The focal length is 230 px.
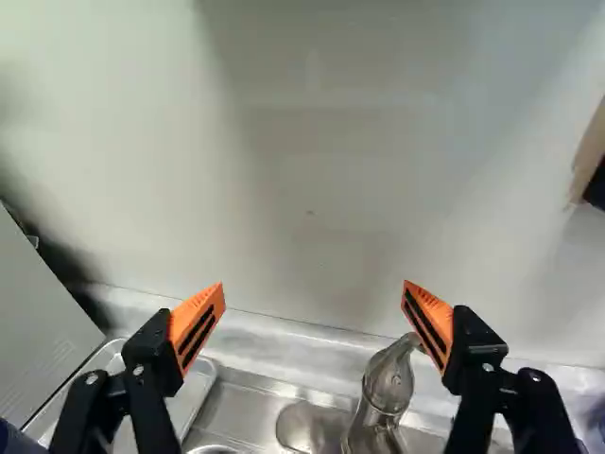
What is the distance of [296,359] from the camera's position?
1.265 ft

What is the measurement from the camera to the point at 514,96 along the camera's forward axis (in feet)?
0.560

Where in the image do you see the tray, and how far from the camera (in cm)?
(196, 391), 36.9 cm

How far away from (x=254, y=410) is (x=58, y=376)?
31.7 centimetres

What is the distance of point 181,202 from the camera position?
29.5 cm

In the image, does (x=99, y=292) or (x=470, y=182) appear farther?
(x=99, y=292)

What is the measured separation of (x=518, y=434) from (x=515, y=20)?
0.249 metres

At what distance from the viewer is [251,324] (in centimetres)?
37.7

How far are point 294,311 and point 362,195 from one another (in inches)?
8.78

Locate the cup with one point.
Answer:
(12,441)

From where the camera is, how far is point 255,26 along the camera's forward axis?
18.1cm

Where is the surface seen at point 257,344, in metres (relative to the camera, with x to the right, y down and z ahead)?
(-0.092, 0.188, 0.390)

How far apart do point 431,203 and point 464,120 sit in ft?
0.253

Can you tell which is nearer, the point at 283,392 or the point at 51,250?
the point at 283,392

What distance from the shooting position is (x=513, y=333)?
0.977ft

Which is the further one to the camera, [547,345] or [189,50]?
[547,345]

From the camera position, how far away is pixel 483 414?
3.34 inches

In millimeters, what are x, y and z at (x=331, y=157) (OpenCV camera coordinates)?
(21, -78, 225)

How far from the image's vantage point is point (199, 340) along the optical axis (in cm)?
14.6
